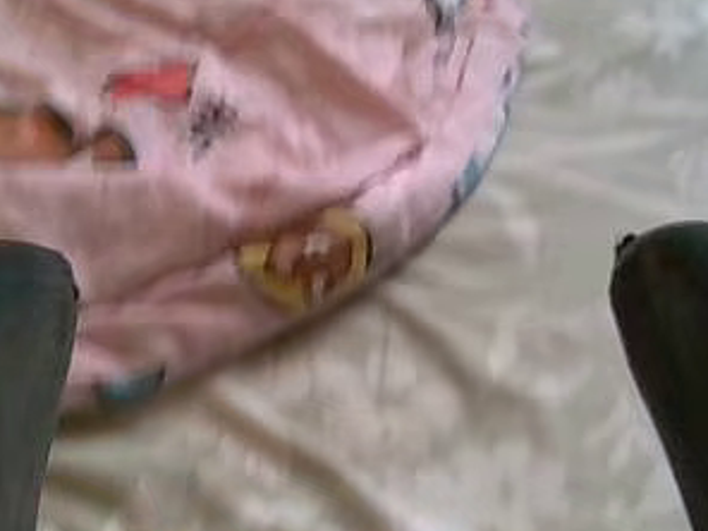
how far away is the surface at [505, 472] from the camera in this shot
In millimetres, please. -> 428 mm
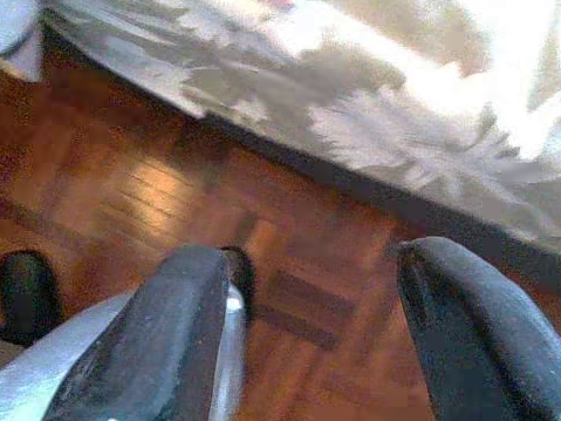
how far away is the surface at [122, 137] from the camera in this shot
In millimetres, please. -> 654 mm
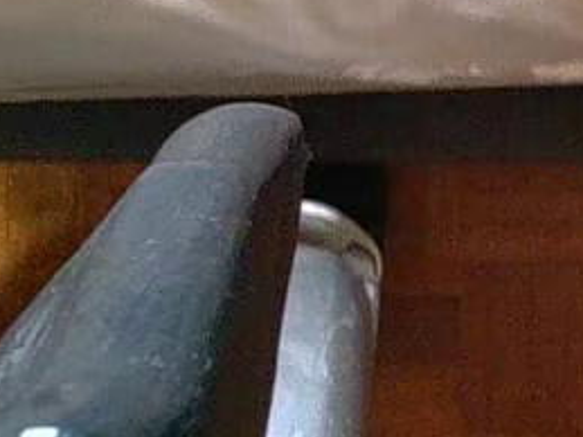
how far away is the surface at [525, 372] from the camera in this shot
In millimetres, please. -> 750 mm
